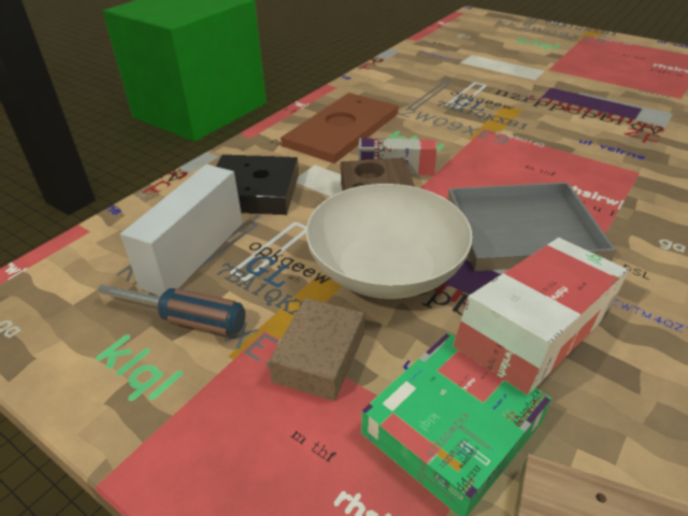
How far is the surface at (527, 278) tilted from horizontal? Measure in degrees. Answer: 12 deg
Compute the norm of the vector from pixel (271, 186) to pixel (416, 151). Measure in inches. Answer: 6 inches
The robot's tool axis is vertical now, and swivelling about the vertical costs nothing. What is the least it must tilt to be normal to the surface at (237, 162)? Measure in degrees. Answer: 0 deg
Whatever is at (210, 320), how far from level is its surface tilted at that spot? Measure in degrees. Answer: 68 deg
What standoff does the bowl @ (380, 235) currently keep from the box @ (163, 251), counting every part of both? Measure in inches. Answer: 3 inches
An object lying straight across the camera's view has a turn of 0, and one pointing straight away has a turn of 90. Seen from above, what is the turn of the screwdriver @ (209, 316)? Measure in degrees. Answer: 17 deg
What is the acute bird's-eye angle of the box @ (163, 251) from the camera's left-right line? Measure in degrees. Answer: 65 deg
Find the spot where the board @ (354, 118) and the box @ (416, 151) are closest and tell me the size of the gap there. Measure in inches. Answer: 1 inch
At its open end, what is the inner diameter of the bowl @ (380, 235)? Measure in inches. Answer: 5 inches
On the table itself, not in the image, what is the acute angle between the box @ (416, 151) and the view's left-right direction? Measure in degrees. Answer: 4 deg
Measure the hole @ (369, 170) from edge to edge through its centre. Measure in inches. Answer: 1 inch
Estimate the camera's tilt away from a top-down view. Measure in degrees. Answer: 50 deg
